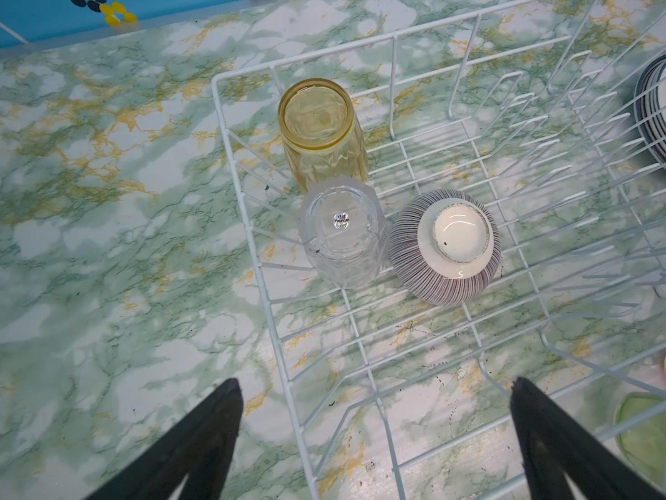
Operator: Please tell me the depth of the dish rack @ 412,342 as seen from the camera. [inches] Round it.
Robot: Approximately 12 in
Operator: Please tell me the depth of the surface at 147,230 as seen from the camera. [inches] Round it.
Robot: Approximately 14 in
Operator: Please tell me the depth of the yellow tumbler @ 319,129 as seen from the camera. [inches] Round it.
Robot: Approximately 9 in
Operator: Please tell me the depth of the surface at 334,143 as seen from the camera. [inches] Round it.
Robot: Approximately 9 in
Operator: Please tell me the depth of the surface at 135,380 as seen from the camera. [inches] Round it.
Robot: Approximately 13 in
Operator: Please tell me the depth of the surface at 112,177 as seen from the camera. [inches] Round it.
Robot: Approximately 14 in
